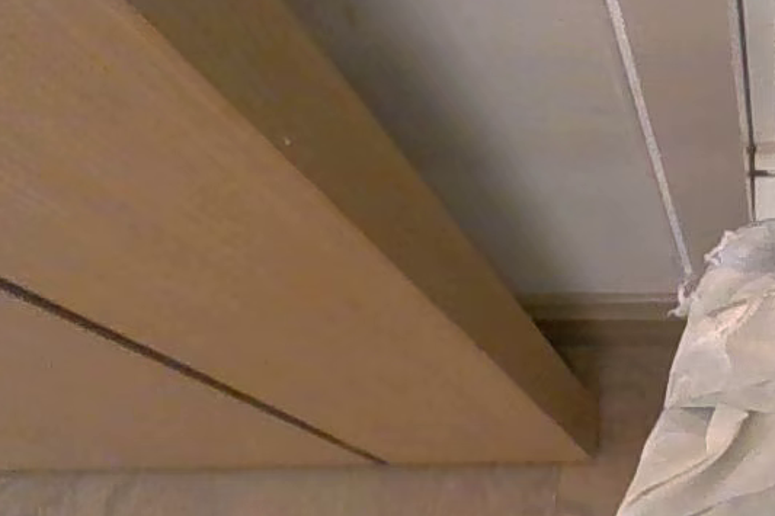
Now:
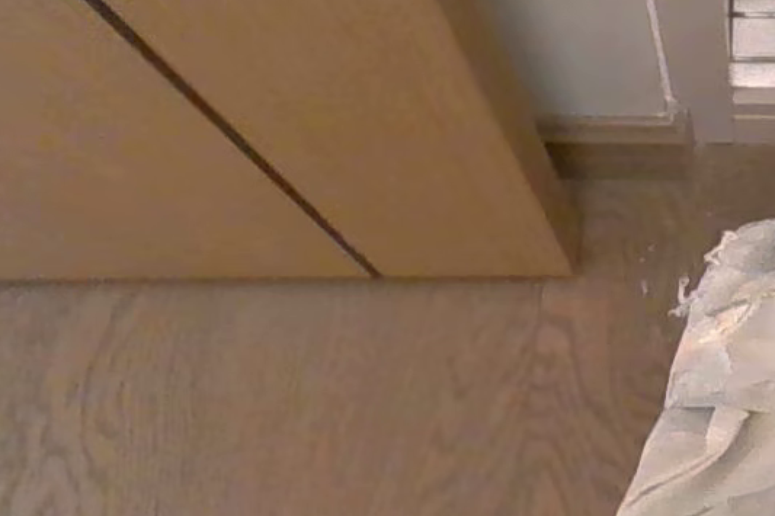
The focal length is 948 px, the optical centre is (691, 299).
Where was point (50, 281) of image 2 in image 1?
[41, 472]
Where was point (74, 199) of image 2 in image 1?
[56, 427]
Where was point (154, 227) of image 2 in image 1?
[144, 442]
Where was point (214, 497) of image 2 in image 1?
out of view
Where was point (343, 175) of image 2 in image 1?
[339, 411]
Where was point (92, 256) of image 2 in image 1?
[82, 458]
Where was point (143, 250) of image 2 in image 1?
[134, 455]
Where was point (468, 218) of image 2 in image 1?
[477, 431]
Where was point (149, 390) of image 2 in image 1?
out of view
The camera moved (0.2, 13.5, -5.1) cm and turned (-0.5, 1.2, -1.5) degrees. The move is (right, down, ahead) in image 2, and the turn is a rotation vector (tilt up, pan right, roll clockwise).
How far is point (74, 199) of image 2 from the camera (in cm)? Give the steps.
In image 1: (56, 427)
Lens distortion: small
Without the rotation = (56, 427) rotated by (0.5, -1.2, 1.5) degrees = (24, 403)
Parallax in y = 403 − 199 = 204 px
Pixels from centre = 403 − 299 = 104 px
Depth = (focal length × move down − pixels from centre × move ahead) / parallax = (948 × 13.5 − 104 × (-5.1)) / 204 = (12798 − (-530.4)) / 204 = 13328.4 / 204 = 65.3 cm
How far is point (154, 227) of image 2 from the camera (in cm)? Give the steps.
In image 1: (144, 442)
Lens distortion: small
Without the rotation = (144, 442) rotated by (0.5, -1.2, 1.5) degrees = (114, 420)
Parallax in y = 420 − 227 = 193 px
Pixels from centre = 420 − 299 = 121 px
Depth = (focal length × move down − pixels from centre × move ahead) / parallax = (948 × 13.5 − 121 × (-5.1)) / 193 = (12798 − (-617.1)) / 193 = 13415.1 / 193 = 69.5 cm
